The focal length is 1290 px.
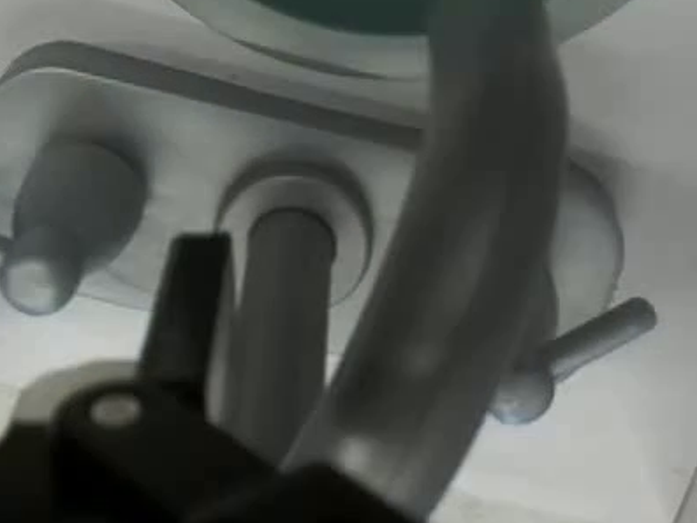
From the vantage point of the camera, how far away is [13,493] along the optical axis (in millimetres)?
114

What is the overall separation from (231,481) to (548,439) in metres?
0.26

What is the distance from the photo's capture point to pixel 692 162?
1.040 feet

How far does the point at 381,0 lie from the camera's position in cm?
29.9

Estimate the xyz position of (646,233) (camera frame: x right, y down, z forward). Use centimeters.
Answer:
(7.5, -0.7, 32.6)

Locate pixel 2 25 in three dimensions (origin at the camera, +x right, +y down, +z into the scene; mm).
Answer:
(-83, -57, 307)

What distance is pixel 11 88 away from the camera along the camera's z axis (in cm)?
29.9

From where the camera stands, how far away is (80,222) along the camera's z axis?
0.28 metres

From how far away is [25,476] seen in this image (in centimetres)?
11.5

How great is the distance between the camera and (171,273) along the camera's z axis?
144 mm

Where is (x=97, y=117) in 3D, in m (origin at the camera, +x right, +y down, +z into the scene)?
(-0.058, -0.034, 0.300)

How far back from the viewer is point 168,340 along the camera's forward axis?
5.10 inches

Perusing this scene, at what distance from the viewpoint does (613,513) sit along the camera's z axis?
1.198 feet
